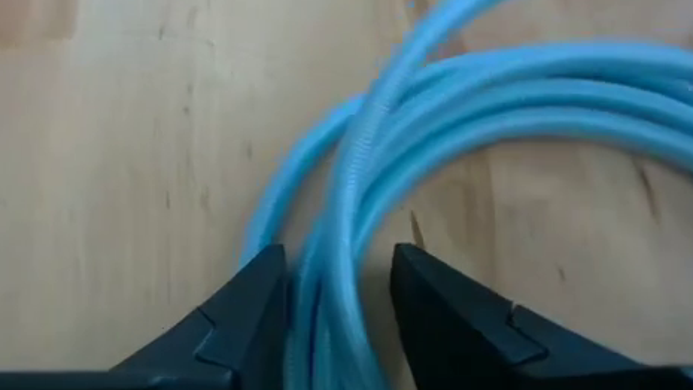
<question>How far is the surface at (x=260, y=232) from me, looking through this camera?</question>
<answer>It's roughly 10.1 cm from the lens.</answer>
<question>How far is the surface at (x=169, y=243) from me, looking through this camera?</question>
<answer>It's roughly 10.1 cm from the lens.</answer>
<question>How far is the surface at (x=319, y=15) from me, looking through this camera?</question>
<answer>It's roughly 11.8 cm from the lens.</answer>
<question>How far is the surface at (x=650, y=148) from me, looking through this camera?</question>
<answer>It's roughly 12.0 cm from the lens.</answer>
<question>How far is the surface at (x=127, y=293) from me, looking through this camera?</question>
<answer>It's roughly 9.7 cm from the lens.</answer>
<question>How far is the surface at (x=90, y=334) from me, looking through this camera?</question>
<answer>It's roughly 9.5 cm from the lens.</answer>
